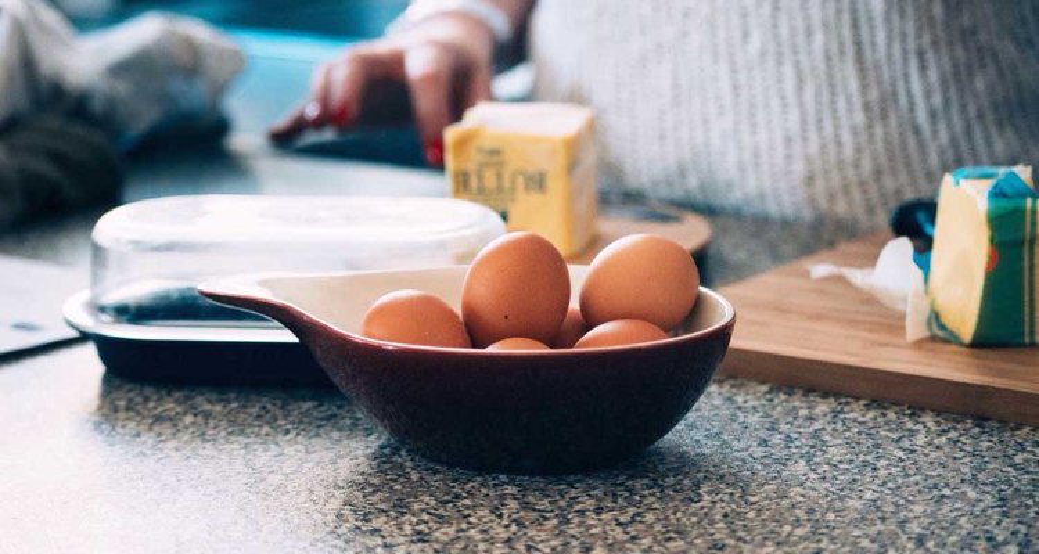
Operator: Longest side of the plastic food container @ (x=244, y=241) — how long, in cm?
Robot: about 19.7 cm
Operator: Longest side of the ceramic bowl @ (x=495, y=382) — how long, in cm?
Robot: about 18.9 cm
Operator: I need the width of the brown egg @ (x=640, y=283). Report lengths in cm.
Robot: about 4.7 cm
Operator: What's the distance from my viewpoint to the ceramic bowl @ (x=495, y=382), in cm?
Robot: about 71.9 cm
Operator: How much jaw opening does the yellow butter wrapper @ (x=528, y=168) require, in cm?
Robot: about 6.9 cm
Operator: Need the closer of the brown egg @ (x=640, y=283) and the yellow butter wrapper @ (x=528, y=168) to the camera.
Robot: the brown egg
